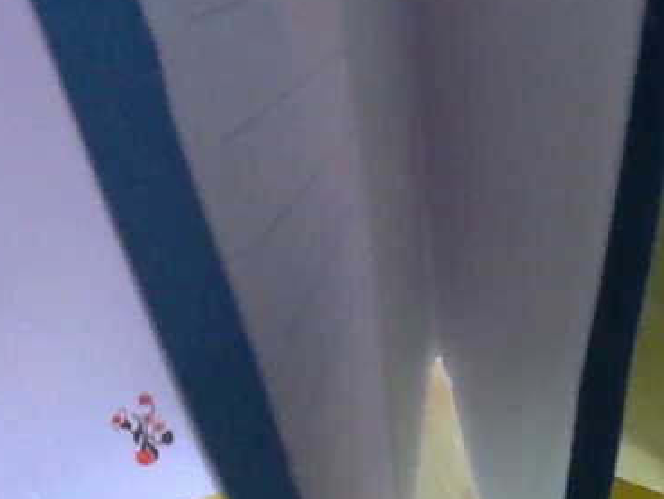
point x=18, y=145 depth estimate:
57 centimeters.
point x=36, y=226 depth estimate:
59 centimeters.
point x=26, y=222 depth estimate:
59 centimeters.
point x=94, y=271 depth estimate:
62 centimeters.
point x=94, y=444 depth estimate:
65 centimeters.
point x=661, y=260 depth estimate:
8 centimeters.
